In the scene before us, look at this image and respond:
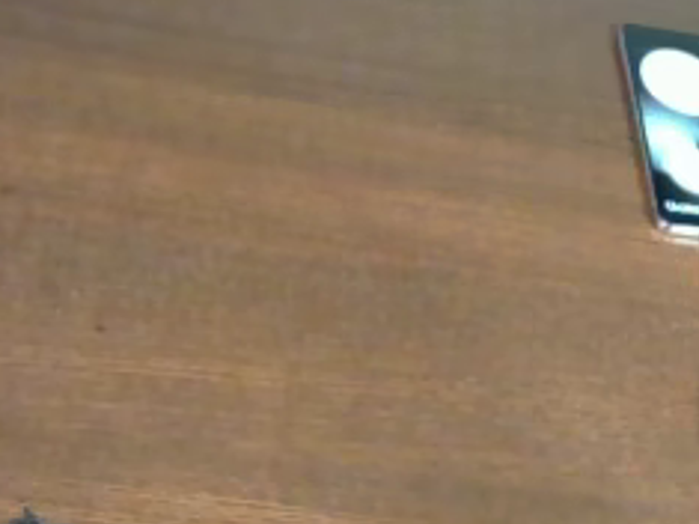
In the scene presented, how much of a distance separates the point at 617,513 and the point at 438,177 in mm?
193

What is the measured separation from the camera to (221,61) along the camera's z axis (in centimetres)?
52.8

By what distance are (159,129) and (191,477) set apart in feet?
0.59

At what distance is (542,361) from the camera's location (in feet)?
1.45

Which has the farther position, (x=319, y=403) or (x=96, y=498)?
(x=319, y=403)

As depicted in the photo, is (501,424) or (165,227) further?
(165,227)

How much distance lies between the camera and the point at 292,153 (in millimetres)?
496

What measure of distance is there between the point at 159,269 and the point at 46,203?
0.194ft

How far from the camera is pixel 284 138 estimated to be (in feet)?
1.64

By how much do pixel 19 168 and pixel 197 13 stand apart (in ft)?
0.45

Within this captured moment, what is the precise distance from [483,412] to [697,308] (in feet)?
0.45

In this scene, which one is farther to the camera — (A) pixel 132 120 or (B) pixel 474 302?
(A) pixel 132 120

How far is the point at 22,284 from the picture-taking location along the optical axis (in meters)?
0.43

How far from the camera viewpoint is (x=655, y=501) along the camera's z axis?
408mm

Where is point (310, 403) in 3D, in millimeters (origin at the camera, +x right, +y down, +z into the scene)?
(-14, 59, 416)

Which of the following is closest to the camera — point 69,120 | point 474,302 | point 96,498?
point 96,498

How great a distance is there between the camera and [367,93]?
1.736 ft

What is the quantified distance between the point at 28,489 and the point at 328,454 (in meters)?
0.11

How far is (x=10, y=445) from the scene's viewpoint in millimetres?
390

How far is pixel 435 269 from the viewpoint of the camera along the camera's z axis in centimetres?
46.5

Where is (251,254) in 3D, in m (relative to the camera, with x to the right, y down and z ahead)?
(-0.042, -0.003, 0.457)

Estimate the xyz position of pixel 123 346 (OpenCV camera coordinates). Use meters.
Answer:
(-0.090, 0.035, 0.421)

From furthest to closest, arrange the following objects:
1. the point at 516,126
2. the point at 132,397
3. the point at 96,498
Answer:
the point at 516,126
the point at 132,397
the point at 96,498
